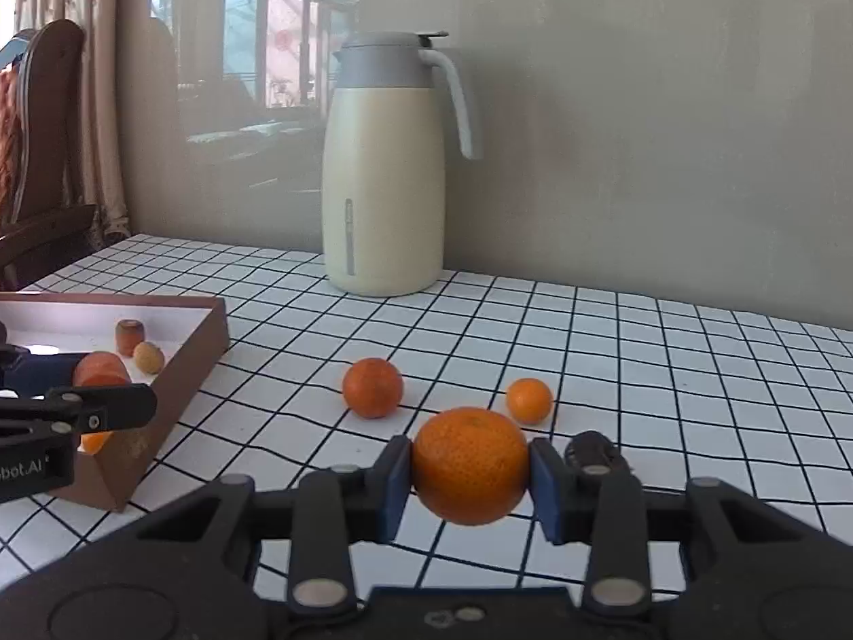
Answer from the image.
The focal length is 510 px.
Seen from the camera, does reaching the small yellow-brown round fruit at <149, 359> from its right put the hand between the cream thermos jug and the small yellow-brown round fruit at <149, 359>? Answer: Yes.
If the camera image were flipped horizontally, on which side of the small yellow-brown round fruit at <149, 359> would the cream thermos jug appear, right or left? Answer: Left.
